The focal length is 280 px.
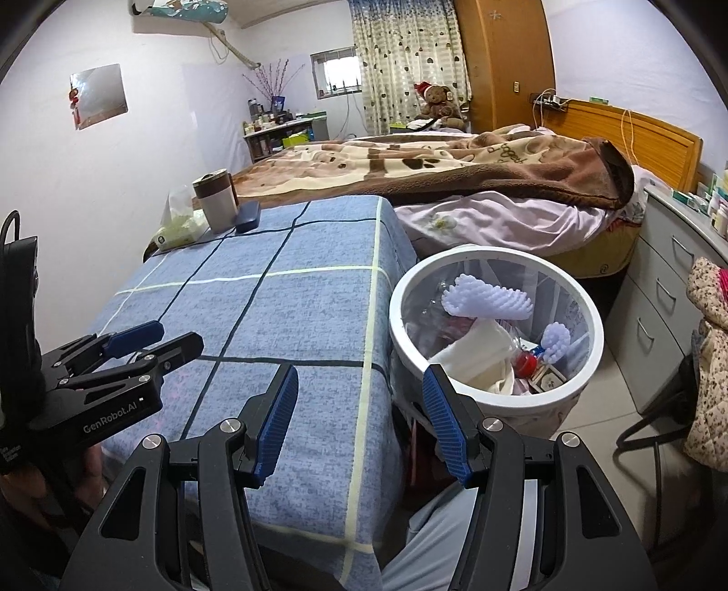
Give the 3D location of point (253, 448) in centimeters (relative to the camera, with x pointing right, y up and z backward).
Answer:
(-3.0, -4.3, -7.0)

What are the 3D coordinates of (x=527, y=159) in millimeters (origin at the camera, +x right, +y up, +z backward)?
(627, 523, -791)

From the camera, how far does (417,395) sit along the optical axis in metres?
0.250

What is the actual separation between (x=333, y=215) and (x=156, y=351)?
436mm

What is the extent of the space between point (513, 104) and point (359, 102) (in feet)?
4.928

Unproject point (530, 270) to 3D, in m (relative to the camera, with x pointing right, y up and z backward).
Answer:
(0.233, 0.043, -0.323)

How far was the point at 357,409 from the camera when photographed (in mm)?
212

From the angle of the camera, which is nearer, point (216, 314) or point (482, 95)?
point (216, 314)

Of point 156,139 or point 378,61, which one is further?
point 378,61

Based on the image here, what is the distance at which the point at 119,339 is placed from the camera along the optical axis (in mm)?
158

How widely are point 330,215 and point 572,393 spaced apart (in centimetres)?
48.8

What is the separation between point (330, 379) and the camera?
0.785 ft

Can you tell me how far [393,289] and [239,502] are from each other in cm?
33.4

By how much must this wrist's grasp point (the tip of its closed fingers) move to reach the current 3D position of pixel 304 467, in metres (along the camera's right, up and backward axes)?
(-0.039, -0.085, -0.049)

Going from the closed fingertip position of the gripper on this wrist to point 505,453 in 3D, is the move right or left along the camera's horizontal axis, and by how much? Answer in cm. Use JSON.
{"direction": "right", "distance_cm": 4.0}

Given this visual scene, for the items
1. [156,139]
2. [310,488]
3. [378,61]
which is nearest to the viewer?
[310,488]

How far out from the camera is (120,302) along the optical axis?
425mm

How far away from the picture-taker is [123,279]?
114.6cm

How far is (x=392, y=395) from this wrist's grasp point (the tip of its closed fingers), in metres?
0.158

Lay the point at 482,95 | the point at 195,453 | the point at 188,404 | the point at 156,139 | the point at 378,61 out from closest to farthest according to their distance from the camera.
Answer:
the point at 195,453, the point at 188,404, the point at 156,139, the point at 482,95, the point at 378,61

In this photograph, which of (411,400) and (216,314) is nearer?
(411,400)

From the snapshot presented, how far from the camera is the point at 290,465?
18.0cm

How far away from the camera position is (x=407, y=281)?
0.319 meters

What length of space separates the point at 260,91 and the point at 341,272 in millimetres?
2943

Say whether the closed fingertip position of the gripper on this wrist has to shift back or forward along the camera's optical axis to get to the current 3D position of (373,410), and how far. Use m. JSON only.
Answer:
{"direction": "forward", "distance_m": 0.084}

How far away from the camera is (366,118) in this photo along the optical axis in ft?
7.595

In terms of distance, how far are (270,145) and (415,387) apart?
9.090 ft
